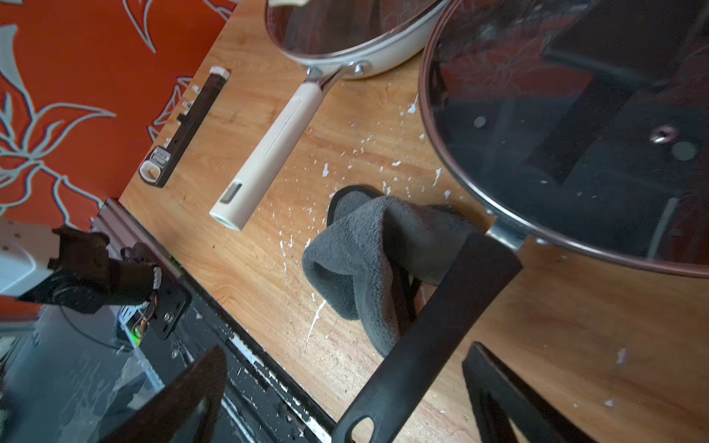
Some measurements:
**Question:** Is the gap between the fingertips and the dark grey cloth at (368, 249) smaller than 0.04 metres? Answer yes or no.
**Answer:** no

**Question:** My fingers vs the black pan handle: how far apart, left to right?
**Answer:** right 0.050 metres

**Question:** By how much should the gripper move forward to bring its tips level with the black pan handle?
**Answer:** ~0.043 metres

